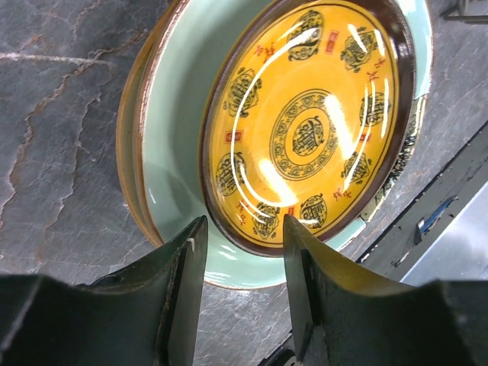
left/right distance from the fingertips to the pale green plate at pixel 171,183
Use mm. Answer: Left: 32 mm
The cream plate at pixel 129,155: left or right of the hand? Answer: Left
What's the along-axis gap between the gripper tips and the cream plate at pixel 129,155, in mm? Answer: ~5 mm
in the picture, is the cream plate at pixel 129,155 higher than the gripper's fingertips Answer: Yes
